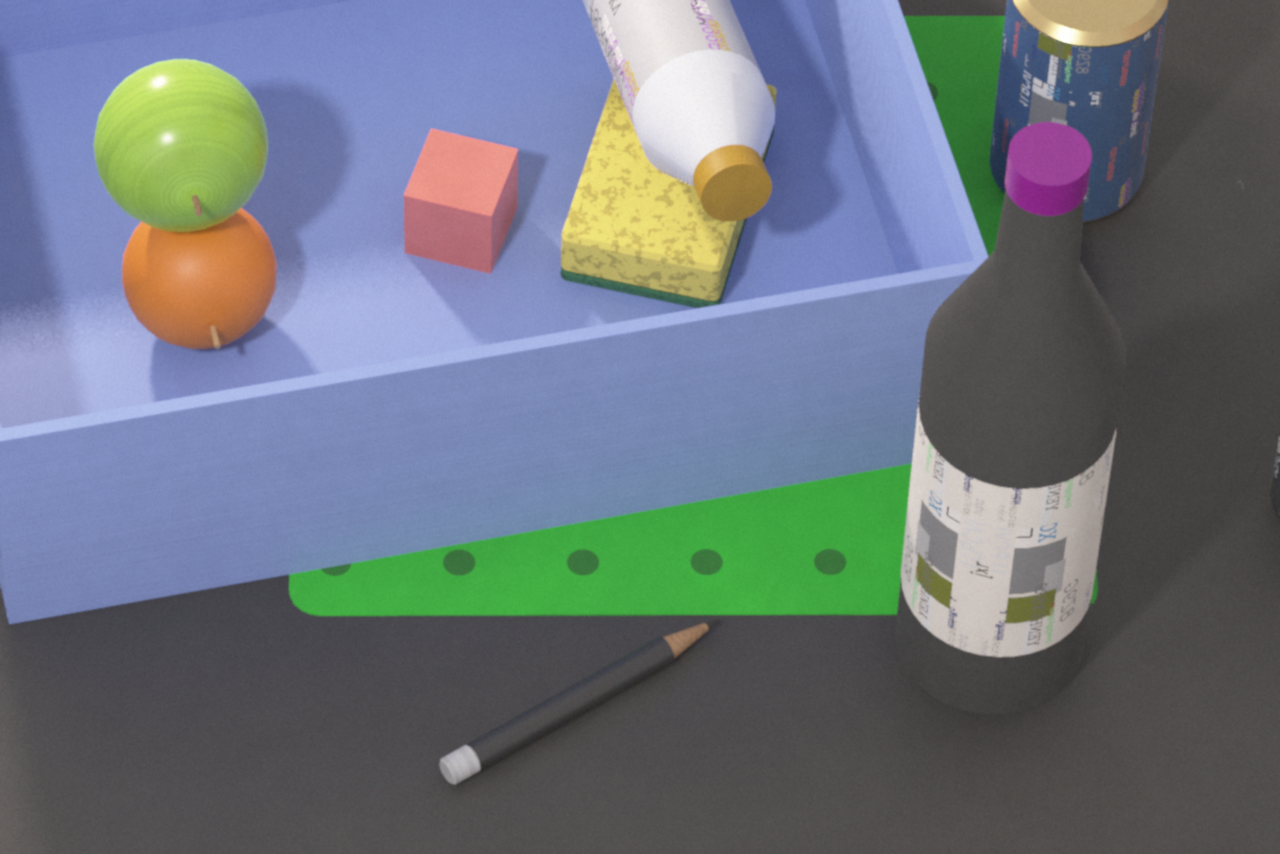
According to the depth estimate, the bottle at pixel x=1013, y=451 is 214 centimetres from the camera.
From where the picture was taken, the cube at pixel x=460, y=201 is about 238 centimetres away.
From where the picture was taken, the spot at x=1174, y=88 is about 248 centimetres away.
